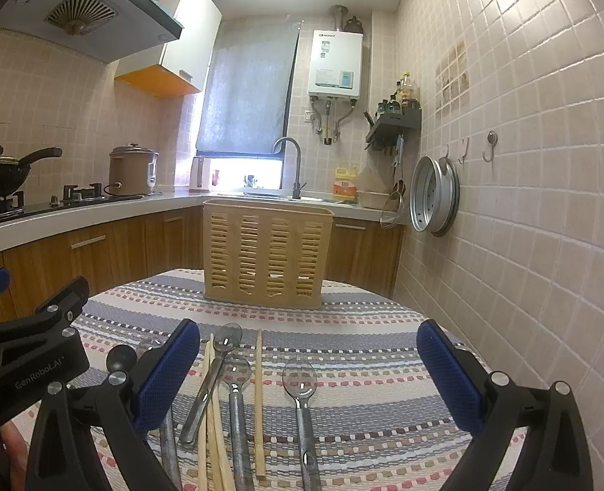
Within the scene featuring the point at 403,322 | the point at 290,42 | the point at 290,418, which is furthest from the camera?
the point at 290,42

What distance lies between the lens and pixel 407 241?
114.4cm

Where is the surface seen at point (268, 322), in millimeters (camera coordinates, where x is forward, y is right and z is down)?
(340, -46, 103)

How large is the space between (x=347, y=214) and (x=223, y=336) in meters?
1.006

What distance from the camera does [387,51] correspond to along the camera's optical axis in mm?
1367

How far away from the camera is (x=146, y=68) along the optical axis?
96.1 centimetres

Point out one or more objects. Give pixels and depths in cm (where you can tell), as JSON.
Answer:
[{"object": "clear spoon", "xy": [301, 405]}, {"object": "grey handle", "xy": [168, 448], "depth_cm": 13.5}, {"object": "bench", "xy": [397, 358], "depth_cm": 28.4}, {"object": "basket", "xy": [266, 253], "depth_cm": 36.4}]

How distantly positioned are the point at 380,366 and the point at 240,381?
0.157 meters

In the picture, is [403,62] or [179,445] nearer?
[179,445]

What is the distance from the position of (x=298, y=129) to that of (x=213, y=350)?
171.6 centimetres

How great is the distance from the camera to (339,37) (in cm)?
139.6

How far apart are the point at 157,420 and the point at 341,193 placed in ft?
5.608

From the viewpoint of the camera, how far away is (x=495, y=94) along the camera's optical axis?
427 millimetres

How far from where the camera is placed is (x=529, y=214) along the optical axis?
355mm

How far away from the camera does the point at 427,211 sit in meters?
0.898

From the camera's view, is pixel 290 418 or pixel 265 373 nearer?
pixel 290 418

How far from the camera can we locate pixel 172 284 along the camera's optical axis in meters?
0.401

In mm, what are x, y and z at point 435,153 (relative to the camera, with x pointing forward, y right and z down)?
(846, 493, -347)
